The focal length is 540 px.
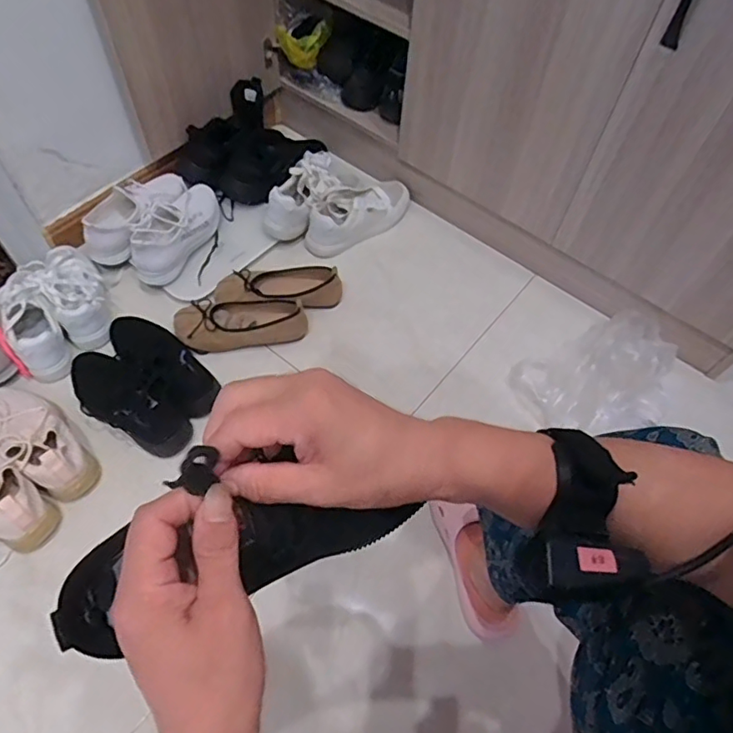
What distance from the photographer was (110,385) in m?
0.894

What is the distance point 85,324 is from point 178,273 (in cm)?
18.8

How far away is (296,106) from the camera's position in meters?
1.287

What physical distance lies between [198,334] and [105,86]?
18.66 inches

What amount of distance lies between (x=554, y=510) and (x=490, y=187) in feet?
2.910

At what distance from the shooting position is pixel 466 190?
1.112m

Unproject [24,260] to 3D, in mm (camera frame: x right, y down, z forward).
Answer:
(-642, -199, 1030)

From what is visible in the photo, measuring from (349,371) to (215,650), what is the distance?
74.8 cm

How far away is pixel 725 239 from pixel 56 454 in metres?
1.036

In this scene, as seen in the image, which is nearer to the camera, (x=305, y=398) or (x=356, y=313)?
(x=305, y=398)

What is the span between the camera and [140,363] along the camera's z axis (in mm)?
903

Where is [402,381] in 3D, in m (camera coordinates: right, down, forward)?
(0.065, 0.028, 0.989)

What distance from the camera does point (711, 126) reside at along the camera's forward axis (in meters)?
0.754

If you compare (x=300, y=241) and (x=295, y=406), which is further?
(x=300, y=241)

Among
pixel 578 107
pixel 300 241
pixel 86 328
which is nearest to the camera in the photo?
pixel 578 107

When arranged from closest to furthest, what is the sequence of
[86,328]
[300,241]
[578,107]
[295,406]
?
[295,406] < [578,107] < [86,328] < [300,241]

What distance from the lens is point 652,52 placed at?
2.432ft

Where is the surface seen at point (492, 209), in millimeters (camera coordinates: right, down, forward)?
(254, -316, 1100)

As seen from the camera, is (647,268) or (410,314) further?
(410,314)

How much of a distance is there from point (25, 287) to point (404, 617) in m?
0.835

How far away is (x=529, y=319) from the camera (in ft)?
3.588

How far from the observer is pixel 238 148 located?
3.786ft

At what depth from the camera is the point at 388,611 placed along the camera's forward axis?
0.784m
